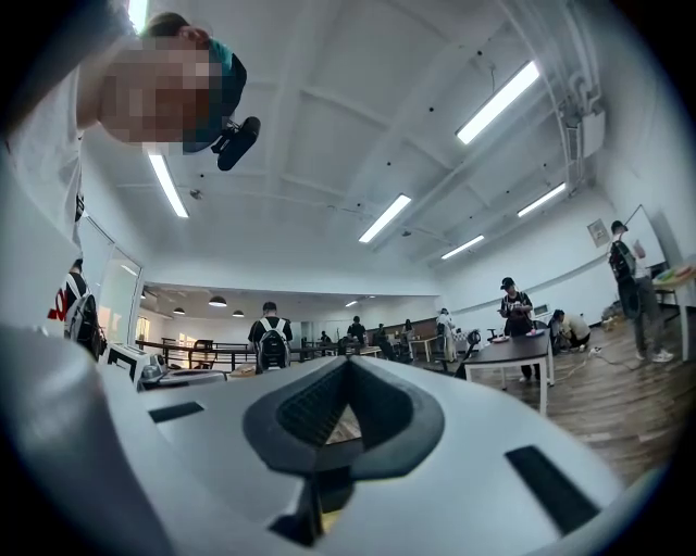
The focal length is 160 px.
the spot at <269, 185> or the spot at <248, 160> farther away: spot at <269, 185>
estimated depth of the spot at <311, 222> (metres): 3.5
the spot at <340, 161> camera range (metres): 2.3
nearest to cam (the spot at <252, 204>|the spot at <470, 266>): spot at <252, 204>
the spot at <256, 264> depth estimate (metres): 3.1
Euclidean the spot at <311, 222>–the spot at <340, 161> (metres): 1.6
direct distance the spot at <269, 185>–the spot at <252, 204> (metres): 0.7
